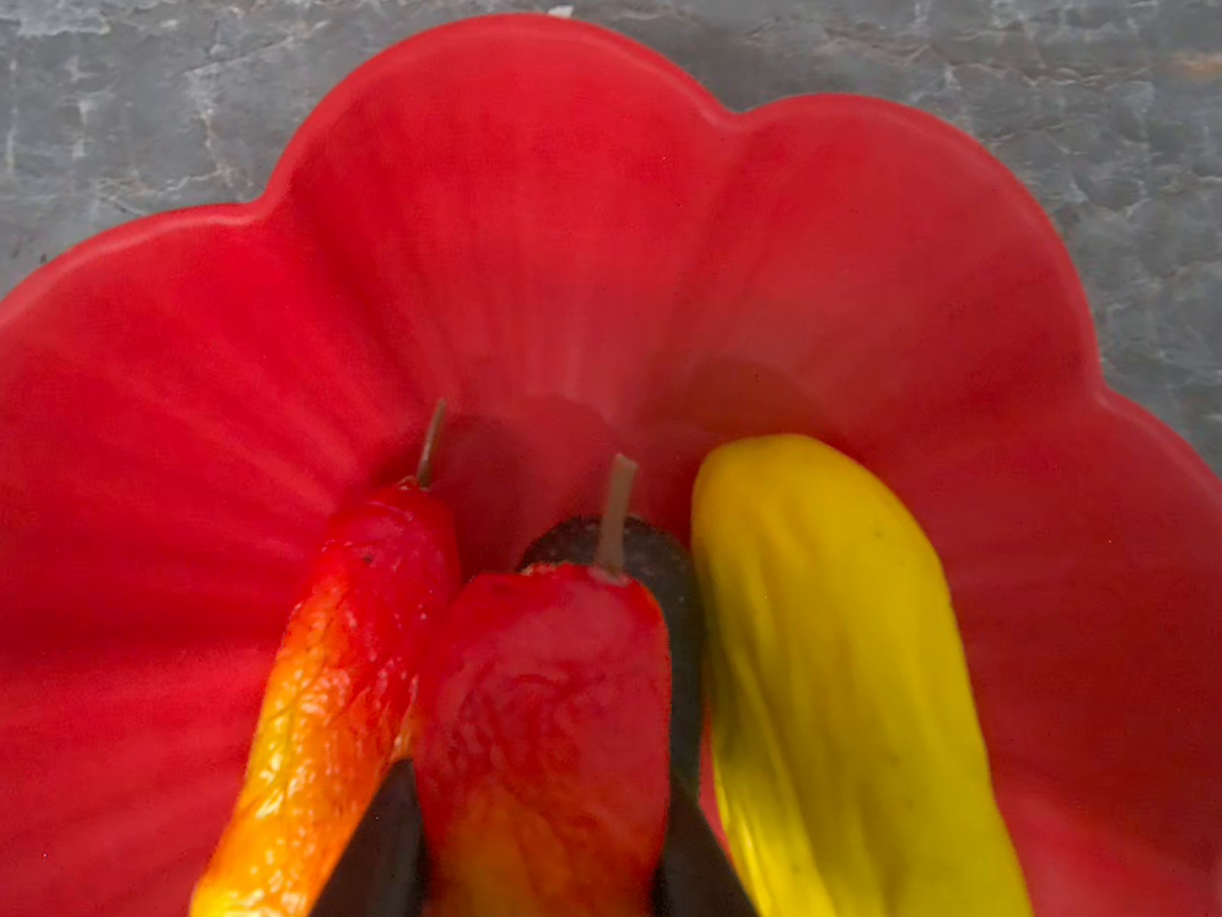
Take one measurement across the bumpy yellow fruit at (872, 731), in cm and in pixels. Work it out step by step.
True size: about 4.9 cm
Edge pixels: (715, 772), (974, 705)
Apparent size = sqrt((974 - 715)^2 + (772 - 705)^2) = 268 px
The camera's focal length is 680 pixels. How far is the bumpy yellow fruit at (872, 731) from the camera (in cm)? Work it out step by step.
Distance from the camera = focal length * true size / apparent size = 680 * 4.9 / 268 = 12.4 cm
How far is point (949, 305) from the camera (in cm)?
14.3
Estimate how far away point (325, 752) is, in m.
0.118
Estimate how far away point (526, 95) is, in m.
0.129
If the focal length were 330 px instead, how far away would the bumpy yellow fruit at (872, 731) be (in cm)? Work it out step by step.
Distance from the camera = focal length * true size / apparent size = 330 * 4.9 / 268 = 6.0 cm
